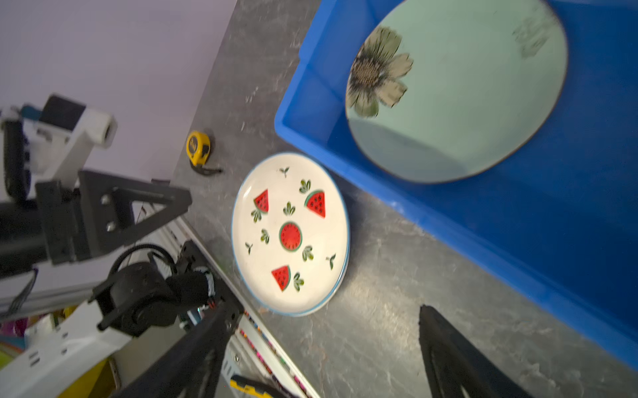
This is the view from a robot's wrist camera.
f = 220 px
Tell me the distance from the viewpoint to pixel x=557, y=381. Measure in cm. I'd say 19.2 centimetres.
Report the depth value at pixel x=239, y=260. Measure in cm. Close to 35.6 centimetres.
How far does pixel x=369, y=356 lie from the point of view of this shot? Measure in cm. Somewhere near 27.2 centimetres.
How far into the scene is pixel x=72, y=368, counting from the camera? Measure in cm. The camera is 27.1 centimetres from pixel x=72, y=368.
i need the depth for pixel x=98, y=24
Measure in cm. Roughly 38.9 centimetres.
